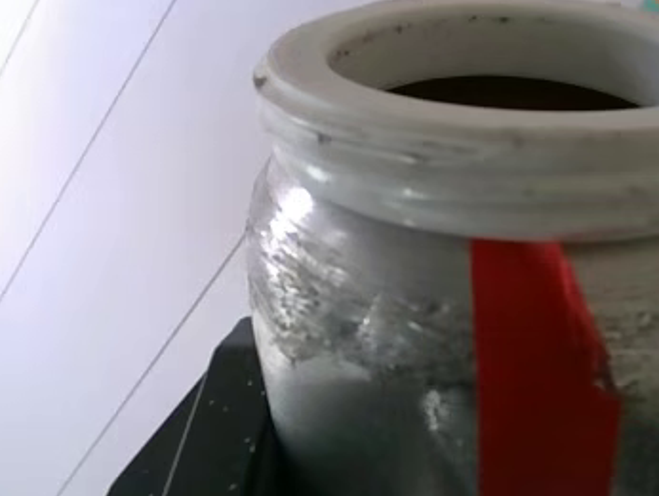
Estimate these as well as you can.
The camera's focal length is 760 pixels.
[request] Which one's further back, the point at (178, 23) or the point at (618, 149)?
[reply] the point at (178, 23)
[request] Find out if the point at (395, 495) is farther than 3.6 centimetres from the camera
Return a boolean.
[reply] true
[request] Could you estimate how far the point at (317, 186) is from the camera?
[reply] 5.9 centimetres
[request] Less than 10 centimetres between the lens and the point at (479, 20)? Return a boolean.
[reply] true
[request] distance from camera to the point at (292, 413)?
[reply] 6.6 centimetres
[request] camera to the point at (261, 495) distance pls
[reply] 6.5 centimetres
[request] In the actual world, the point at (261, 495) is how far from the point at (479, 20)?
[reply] 4.7 centimetres
